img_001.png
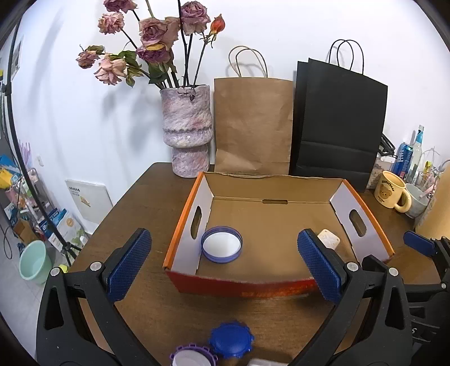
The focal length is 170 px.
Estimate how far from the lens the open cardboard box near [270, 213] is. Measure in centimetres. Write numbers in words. Thirty-four centimetres.
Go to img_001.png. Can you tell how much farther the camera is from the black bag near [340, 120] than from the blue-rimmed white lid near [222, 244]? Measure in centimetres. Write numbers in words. Five centimetres.
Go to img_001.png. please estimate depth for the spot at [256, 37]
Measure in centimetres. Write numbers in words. Thirty-four centimetres.
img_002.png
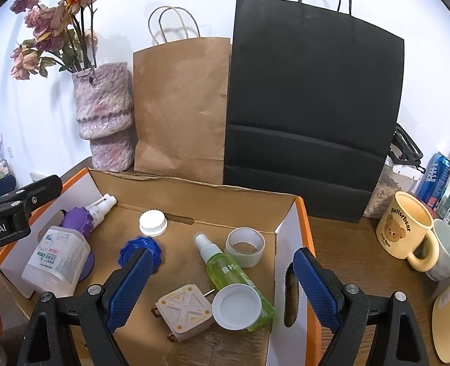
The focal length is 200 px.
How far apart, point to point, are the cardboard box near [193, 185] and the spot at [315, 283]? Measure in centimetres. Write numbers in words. Nineteen centimetres.
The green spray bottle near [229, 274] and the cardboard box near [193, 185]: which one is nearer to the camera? The green spray bottle.
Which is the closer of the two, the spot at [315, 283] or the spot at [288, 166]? The spot at [315, 283].
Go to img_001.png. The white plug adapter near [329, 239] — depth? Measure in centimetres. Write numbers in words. Twenty-three centimetres.
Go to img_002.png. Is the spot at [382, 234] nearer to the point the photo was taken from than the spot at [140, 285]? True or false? False.
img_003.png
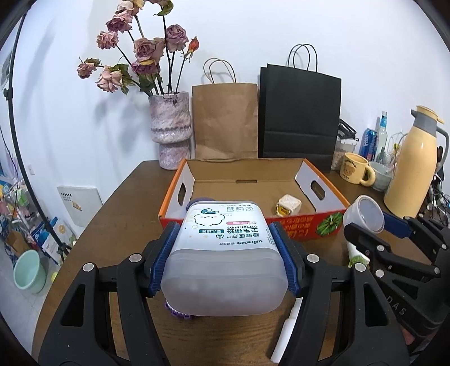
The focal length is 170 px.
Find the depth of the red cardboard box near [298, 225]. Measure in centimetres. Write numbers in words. Twenty-five centimetres.
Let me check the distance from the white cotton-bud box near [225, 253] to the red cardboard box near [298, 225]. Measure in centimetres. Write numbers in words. Twenty-one centimetres.
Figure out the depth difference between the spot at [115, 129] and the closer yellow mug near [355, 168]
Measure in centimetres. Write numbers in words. Fifteen centimetres.
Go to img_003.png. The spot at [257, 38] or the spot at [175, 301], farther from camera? The spot at [257, 38].
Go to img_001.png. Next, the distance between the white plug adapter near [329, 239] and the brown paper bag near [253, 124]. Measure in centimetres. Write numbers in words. Thirty-one centimetres.
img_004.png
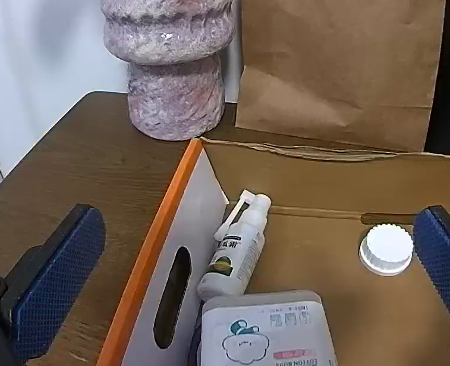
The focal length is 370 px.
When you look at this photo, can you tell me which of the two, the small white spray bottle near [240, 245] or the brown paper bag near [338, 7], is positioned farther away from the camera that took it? The brown paper bag.
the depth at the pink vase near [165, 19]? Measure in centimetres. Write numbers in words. Twenty-eight centimetres.
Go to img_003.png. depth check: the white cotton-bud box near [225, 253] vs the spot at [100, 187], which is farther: The spot at [100, 187].
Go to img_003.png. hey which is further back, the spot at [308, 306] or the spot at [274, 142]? The spot at [274, 142].
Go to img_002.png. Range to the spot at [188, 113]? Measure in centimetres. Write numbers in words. Thirty-one centimetres.
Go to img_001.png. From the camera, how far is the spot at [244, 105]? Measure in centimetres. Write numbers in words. Forty centimetres.
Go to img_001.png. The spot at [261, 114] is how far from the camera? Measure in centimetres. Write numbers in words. Thirty-nine centimetres.
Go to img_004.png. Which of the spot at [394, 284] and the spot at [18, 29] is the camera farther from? The spot at [18, 29].
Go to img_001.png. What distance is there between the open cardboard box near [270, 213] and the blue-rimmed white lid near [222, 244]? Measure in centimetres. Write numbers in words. Twelve centimetres.
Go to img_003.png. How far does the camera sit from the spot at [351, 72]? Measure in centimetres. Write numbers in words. Forty-four centimetres.
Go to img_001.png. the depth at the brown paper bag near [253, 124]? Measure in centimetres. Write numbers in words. Forty-one centimetres.
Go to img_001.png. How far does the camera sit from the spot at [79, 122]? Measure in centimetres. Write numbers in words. Fifty-three centimetres.
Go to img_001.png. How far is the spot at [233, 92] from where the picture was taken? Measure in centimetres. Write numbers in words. Thirty-nine centimetres.
